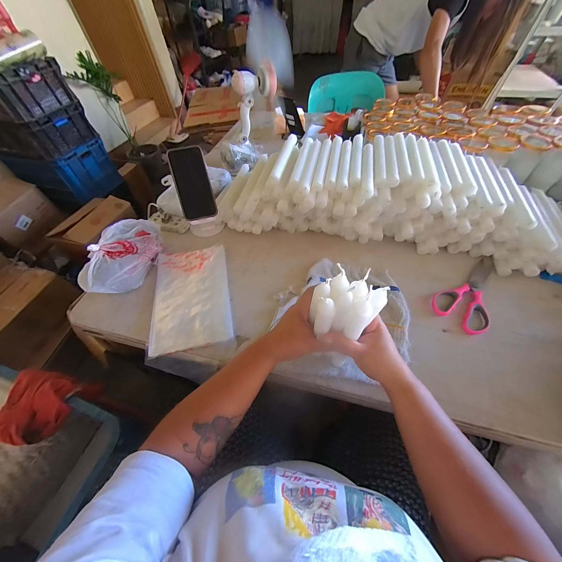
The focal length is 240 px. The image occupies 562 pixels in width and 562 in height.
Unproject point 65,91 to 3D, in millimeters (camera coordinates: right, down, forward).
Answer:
(-1280, -1128, 1408)

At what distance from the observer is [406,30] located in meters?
1.39

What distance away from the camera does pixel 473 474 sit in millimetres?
250

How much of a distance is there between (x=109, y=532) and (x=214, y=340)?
0.879 feet

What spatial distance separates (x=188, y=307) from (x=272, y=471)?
329 millimetres

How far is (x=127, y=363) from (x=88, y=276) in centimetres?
67.8

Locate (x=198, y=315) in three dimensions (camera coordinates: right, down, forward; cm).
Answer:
(-16.7, 6.9, 47.8)

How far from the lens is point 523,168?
618mm

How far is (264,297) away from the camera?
0.50 meters

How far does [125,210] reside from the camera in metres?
1.42

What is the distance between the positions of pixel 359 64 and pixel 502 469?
2.02 meters

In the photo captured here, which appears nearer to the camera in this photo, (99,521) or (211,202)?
(99,521)

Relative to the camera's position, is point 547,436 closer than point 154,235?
Yes

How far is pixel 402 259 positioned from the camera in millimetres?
546

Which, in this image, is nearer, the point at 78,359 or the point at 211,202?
the point at 211,202

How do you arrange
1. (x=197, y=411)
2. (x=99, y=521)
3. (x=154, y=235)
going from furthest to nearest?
(x=154, y=235) → (x=197, y=411) → (x=99, y=521)

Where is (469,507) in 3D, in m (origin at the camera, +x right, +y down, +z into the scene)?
(0.194, 0.233, 0.244)

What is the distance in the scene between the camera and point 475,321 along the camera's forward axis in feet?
1.45

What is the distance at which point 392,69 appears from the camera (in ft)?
5.68

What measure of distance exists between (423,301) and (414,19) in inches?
71.62

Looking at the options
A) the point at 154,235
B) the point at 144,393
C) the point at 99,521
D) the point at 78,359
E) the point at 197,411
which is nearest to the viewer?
the point at 99,521

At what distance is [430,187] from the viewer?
0.45 metres

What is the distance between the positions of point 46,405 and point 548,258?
110.2cm
